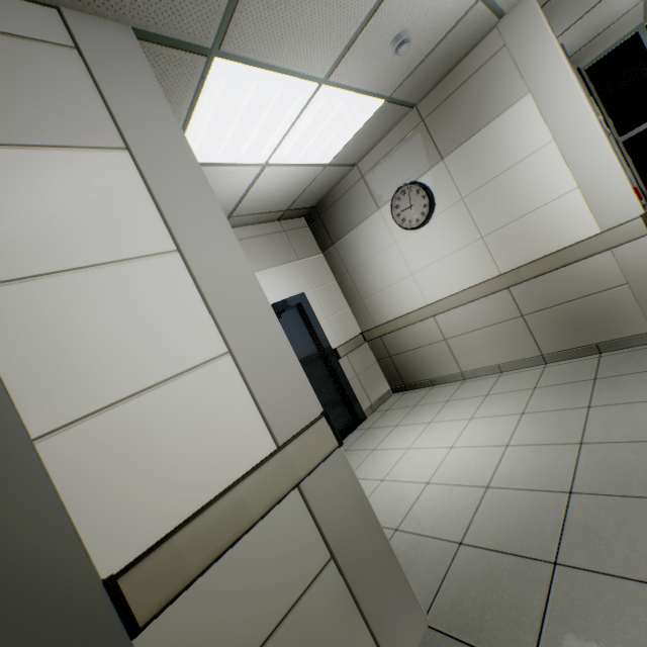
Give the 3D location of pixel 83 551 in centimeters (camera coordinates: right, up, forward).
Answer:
(-67, -63, 90)

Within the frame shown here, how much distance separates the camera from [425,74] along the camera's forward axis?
3.19m

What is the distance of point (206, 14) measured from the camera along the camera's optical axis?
173 centimetres

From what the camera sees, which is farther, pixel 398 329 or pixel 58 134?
pixel 398 329

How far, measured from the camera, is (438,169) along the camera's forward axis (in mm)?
3768

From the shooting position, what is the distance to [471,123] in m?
3.40

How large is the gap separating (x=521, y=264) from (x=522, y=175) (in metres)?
0.90

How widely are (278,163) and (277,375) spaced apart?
2.77 meters

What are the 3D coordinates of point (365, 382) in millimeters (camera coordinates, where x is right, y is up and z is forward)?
(659, -928, 5078)

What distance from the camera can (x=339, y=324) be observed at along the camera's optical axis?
5.13 metres

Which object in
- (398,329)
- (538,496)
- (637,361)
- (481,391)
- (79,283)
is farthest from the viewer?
(398,329)

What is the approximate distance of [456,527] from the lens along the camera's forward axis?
81.2 inches

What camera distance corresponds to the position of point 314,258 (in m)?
5.26

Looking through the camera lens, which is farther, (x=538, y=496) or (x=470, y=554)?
(x=538, y=496)

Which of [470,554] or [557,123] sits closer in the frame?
[470,554]

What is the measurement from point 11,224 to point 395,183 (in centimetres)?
394

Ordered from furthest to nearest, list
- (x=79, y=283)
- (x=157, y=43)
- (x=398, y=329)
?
(x=398, y=329) > (x=157, y=43) > (x=79, y=283)

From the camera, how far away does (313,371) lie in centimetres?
468

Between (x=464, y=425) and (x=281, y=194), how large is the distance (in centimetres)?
346

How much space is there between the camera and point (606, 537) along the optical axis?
1564mm

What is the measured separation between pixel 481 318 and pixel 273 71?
336 cm

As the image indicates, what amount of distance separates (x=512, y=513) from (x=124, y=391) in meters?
2.21

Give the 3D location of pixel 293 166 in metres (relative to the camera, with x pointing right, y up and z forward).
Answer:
(-0.34, 1.79, 3.67)
